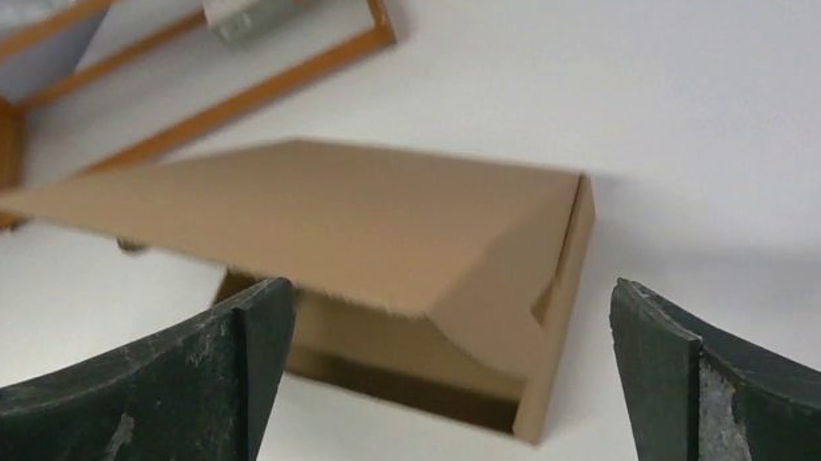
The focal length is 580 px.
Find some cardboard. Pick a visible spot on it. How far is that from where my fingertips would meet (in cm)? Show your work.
Where the fingertips would meet: pixel (450, 295), depth ≈ 14.9 cm
Cardboard: pixel (425, 244), depth ≈ 27.1 cm
Forward = object depth - fingertip depth = 27.1 - 14.9 = 12.2 cm
Right of the fingertips ≈ -1.6 cm
Down from the fingertips ≈ -0.8 cm
Straight-line distance = sqrt(forward^2 + right^2 + down^2) = sqrt(12.2^2 + (-1.6)^2 + (-0.8)^2) = 12.3 cm
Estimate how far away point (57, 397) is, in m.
0.073
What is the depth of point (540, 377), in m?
0.373
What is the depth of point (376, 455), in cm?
41.6
